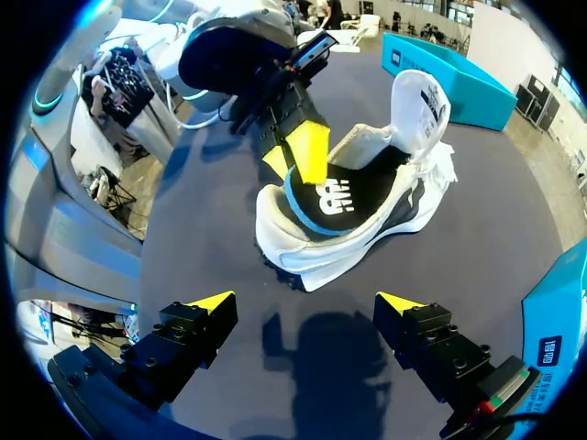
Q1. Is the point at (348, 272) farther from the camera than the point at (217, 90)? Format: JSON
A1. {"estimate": true}

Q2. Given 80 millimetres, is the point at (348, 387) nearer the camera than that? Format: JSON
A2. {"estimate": false}

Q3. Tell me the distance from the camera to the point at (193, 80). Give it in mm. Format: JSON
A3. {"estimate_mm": 104}

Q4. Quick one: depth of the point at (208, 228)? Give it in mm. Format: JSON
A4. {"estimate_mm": 260}

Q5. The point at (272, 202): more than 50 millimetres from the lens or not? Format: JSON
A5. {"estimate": true}

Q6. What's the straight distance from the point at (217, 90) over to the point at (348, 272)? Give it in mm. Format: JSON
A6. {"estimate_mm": 233}

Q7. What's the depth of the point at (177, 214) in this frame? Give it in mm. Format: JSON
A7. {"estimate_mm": 281}

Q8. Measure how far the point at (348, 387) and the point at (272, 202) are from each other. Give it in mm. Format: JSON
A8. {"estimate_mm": 209}

